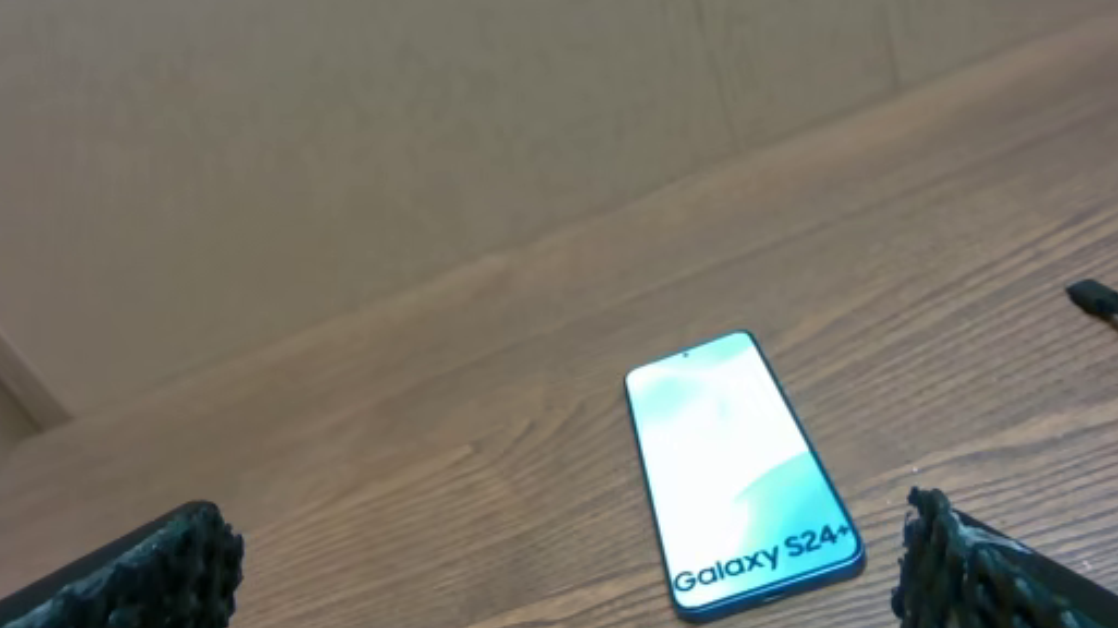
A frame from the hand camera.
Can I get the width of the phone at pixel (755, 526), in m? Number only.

0.073

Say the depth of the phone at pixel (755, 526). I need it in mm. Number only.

283

